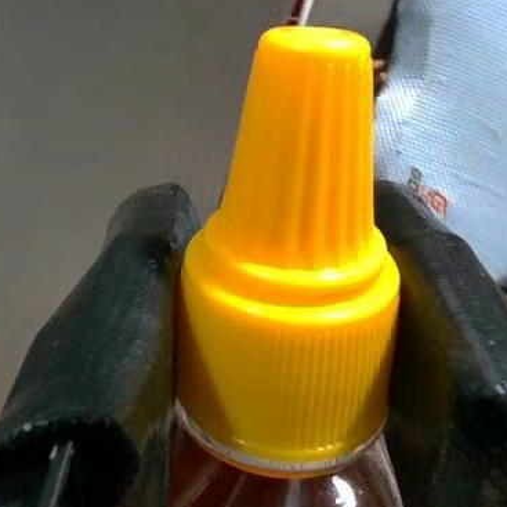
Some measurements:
- width of the yellow cap: 2.5 cm
- length of the yellow cap: 5.3 cm
